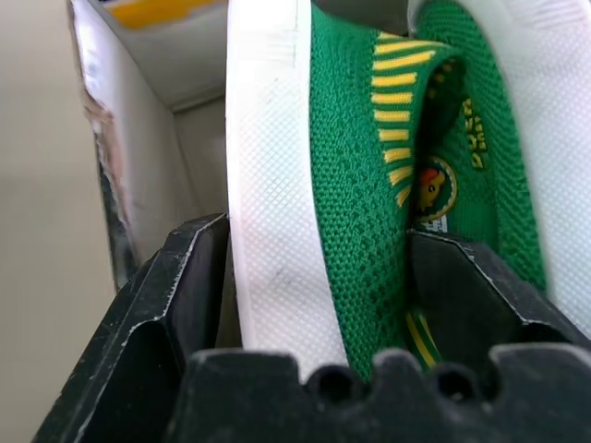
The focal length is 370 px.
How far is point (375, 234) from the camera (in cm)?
9.1
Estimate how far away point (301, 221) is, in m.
0.09
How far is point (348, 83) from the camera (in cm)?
10.3
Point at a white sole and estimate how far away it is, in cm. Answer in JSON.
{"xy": [286, 308], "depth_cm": 7.9}
